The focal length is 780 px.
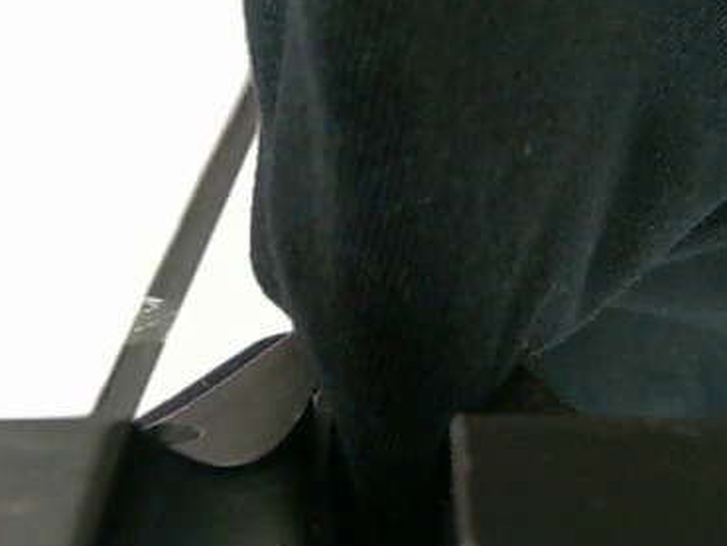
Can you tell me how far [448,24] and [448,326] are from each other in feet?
0.108

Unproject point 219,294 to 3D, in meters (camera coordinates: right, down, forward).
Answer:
(-0.071, 0.010, 0.398)

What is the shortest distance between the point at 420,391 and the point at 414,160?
2.6 centimetres

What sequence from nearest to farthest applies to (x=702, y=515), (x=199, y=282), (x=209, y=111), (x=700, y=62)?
(x=702, y=515), (x=700, y=62), (x=209, y=111), (x=199, y=282)

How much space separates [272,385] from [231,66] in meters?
0.280

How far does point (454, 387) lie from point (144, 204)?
312mm

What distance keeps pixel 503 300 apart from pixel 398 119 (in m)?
0.027

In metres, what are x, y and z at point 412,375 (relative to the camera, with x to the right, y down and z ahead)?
(0.006, 0.011, 0.087)

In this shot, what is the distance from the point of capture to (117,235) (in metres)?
0.383

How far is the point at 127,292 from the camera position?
39.2 centimetres

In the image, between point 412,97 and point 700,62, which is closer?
point 412,97

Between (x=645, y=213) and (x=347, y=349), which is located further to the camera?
(x=645, y=213)

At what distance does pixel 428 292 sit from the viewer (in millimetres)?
86

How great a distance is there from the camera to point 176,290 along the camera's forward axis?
1.340ft

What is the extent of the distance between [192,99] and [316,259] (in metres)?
0.288

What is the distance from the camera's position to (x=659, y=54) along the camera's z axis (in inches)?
4.13

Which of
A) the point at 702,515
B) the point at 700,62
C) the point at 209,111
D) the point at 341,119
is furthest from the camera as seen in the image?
the point at 209,111

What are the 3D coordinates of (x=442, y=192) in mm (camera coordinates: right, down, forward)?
(9, -9, 83)

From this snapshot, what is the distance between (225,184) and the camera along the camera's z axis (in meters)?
0.395

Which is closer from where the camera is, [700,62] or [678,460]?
[678,460]

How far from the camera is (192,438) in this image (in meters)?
0.075

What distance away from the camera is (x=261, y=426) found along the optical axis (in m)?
0.083

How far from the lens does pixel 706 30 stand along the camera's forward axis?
10.7 cm
